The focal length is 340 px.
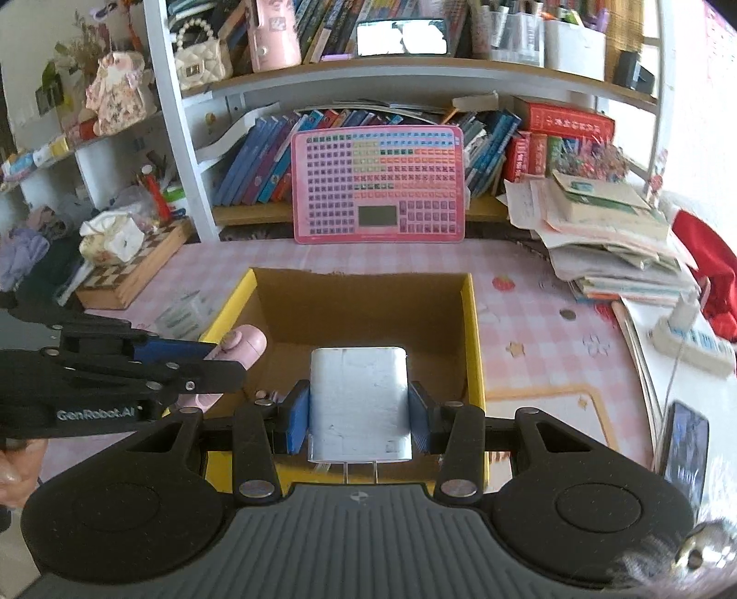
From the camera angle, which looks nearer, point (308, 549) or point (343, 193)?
point (308, 549)

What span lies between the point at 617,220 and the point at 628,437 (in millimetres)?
338

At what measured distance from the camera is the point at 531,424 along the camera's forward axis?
79mm

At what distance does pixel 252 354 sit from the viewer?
198mm

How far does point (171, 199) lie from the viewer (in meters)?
0.711

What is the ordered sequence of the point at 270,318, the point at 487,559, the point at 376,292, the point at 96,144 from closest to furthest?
the point at 487,559
the point at 376,292
the point at 270,318
the point at 96,144

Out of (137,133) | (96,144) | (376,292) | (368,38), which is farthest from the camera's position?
(137,133)

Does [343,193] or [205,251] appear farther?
[205,251]

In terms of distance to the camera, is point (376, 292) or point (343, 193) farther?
point (343, 193)

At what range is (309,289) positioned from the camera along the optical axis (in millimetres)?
377

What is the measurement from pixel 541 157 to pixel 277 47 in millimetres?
574

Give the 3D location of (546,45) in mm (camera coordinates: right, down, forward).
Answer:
(315, -434, 378)

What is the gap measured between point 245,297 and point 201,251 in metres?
0.395

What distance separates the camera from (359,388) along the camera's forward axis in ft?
0.430

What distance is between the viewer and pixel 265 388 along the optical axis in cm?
39.4

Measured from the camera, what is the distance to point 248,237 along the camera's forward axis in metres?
0.735

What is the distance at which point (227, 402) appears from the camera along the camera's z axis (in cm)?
33.0

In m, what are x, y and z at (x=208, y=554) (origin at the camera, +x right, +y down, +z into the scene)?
(-0.022, 0.037, 0.038)

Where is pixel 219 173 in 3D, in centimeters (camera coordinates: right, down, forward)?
(-32.3, -31.4, 72.0)

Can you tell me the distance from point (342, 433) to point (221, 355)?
0.105 m

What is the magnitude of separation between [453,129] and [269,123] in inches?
14.32

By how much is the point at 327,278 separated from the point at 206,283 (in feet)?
1.057

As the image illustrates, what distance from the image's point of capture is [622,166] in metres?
0.516
